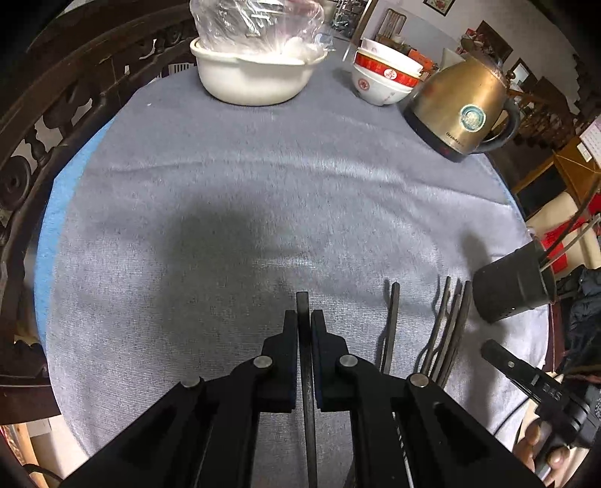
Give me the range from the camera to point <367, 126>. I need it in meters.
approx. 0.289 m
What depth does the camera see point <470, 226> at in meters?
approx. 0.270 m
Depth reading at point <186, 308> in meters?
approx. 0.148 m
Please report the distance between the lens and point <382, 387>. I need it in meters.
approx. 0.066 m
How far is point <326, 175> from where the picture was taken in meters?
approx. 0.226 m
